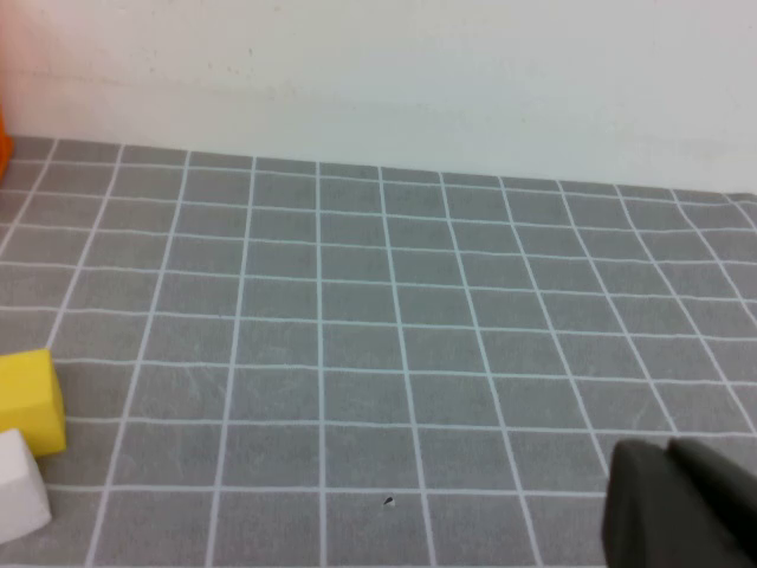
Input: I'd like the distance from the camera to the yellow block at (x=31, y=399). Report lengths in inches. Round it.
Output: roughly 13 inches
